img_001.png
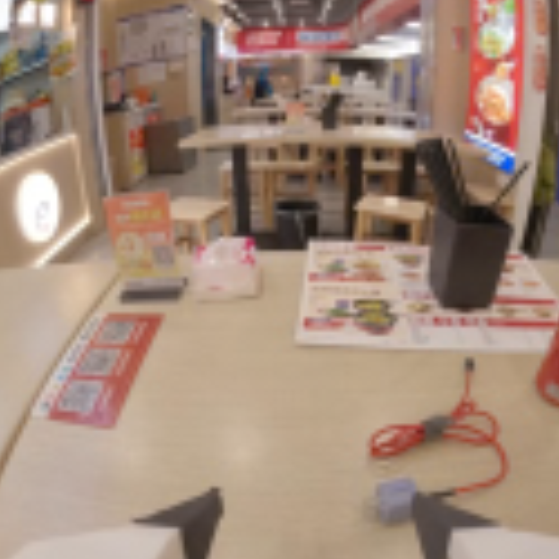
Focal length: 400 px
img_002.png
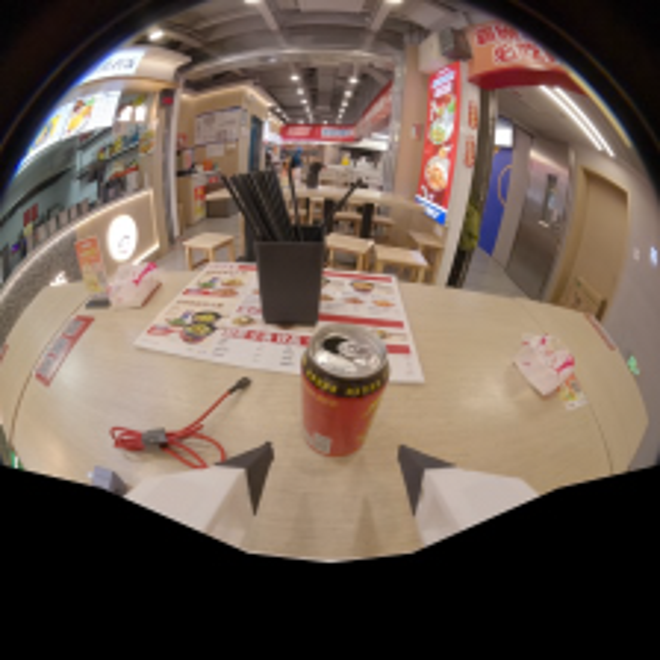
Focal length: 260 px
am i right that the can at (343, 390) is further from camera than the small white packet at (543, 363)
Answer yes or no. No
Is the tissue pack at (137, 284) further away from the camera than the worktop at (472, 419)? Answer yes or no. Yes
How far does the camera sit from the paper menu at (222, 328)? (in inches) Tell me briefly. I'd say 14.0in.
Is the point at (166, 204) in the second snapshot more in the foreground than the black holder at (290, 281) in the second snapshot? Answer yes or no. No
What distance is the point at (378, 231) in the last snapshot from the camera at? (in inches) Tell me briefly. That's 100.9in.
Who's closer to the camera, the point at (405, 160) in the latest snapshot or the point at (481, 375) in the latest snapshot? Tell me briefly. The point at (481, 375) in the latest snapshot, it seems.
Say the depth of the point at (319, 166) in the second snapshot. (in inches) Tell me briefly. It's roughly 65.0in from the lens.
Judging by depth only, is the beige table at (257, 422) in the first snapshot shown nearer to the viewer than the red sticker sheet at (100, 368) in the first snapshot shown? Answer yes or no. Yes
